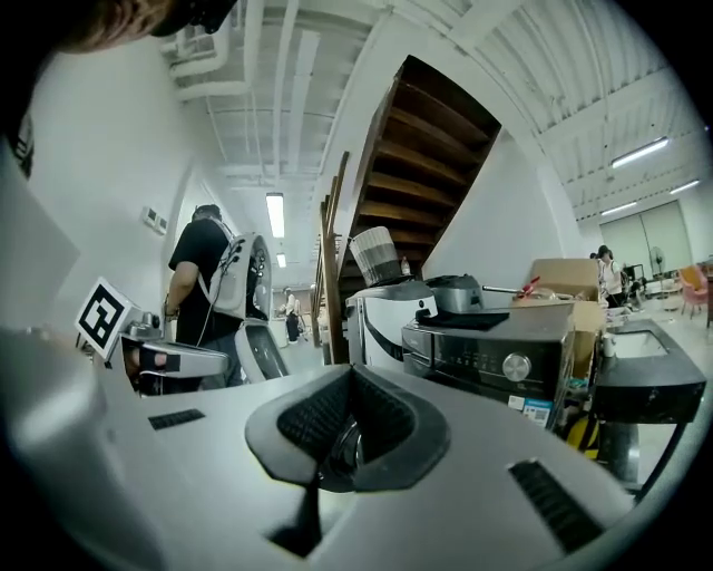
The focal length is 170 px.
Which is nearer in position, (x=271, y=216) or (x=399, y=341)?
(x=399, y=341)

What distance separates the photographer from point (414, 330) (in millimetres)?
652

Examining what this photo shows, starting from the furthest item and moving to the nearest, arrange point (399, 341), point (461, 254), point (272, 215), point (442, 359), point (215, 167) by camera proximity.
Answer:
point (272, 215) > point (461, 254) > point (215, 167) > point (399, 341) > point (442, 359)

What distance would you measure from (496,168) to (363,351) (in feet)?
7.168

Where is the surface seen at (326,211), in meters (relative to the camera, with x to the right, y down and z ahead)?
(-0.384, -0.939, 2.068)

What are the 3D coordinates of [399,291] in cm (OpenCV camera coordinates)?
(28.1, 5.1, 108.7)

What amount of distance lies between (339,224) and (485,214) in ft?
5.490

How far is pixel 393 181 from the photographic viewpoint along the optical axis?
1378 millimetres

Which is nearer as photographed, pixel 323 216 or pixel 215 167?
pixel 215 167

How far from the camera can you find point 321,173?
1607 mm

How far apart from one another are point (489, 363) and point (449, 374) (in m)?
0.158

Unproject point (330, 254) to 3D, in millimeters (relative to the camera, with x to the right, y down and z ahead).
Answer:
(-327, -361, 2061)

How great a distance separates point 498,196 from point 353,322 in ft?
6.226

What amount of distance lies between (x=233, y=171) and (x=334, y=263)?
1.520 meters

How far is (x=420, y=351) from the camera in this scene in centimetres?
61.2

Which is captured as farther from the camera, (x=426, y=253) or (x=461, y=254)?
(x=426, y=253)

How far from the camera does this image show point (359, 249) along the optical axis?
1361mm

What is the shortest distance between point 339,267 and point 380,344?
114.7 centimetres

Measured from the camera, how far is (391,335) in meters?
1.029

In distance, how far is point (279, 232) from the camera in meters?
2.580

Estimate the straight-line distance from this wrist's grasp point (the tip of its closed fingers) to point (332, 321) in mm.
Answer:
1926

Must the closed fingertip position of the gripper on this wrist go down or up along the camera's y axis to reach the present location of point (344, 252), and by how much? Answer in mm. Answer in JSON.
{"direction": "up", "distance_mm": 384}

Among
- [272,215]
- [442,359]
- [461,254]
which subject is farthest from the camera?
[272,215]

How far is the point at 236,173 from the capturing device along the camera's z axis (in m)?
1.317

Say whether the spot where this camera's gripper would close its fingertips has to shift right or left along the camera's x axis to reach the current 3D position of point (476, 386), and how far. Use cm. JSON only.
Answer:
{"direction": "right", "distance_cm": 34.9}

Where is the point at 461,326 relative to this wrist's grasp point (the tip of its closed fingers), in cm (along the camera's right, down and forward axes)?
(38.5, 9.9, 43.4)

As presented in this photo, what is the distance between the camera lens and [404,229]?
75.99 inches
